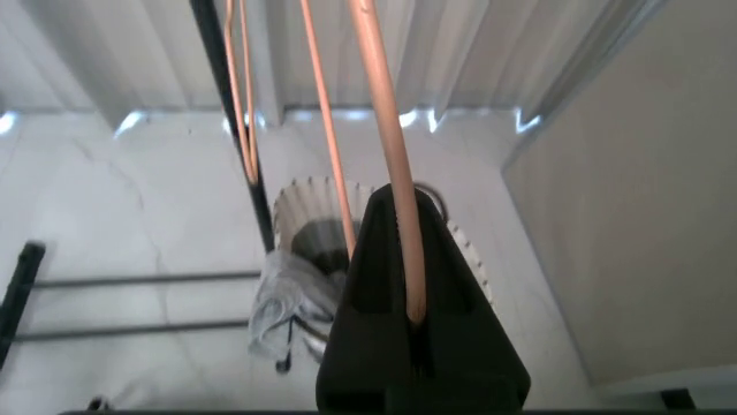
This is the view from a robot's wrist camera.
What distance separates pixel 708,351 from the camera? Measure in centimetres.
~80.0 centimetres.
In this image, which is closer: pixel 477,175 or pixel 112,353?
Pixel 112,353.
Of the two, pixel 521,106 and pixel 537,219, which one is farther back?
Pixel 521,106.
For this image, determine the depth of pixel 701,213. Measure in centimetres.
~79.8 centimetres.
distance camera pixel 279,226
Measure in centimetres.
~75.1 centimetres.
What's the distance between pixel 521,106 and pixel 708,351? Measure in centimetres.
~103.5 centimetres.
